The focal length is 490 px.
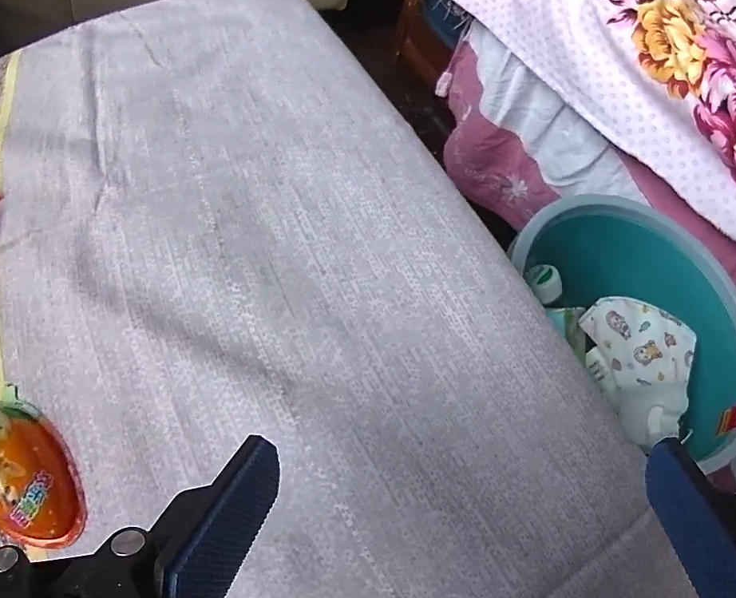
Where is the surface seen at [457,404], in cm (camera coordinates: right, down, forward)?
(3.7, 4.4, 20.0)

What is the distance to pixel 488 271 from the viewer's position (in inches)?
9.26

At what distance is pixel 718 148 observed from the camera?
326 millimetres

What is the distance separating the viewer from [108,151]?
246 mm

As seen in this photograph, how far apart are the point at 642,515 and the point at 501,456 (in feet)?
0.243

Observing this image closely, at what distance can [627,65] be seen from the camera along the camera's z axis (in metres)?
0.392

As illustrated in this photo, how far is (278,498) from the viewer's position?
0.171 metres

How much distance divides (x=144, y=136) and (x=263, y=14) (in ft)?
0.514

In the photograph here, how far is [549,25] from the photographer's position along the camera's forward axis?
1.473ft

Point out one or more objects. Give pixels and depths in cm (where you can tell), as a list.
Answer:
- floral pink sheet [729,57]: 31.9 cm
- orange carrot-shaped packet [22,485]
- lilac cloth [282,305]: 21.3 cm

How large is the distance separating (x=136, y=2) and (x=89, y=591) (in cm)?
107.2

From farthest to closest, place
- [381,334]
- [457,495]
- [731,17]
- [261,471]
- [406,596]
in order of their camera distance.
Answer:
[731,17] → [381,334] → [457,495] → [406,596] → [261,471]

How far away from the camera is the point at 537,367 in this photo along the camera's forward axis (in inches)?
8.32

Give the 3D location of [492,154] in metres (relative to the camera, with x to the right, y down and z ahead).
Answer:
(0.164, -0.198, 0.631)

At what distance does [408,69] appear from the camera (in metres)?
0.896

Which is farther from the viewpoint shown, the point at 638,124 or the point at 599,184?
the point at 599,184

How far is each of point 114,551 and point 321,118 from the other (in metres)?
0.255

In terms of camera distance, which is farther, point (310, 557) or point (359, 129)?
point (359, 129)
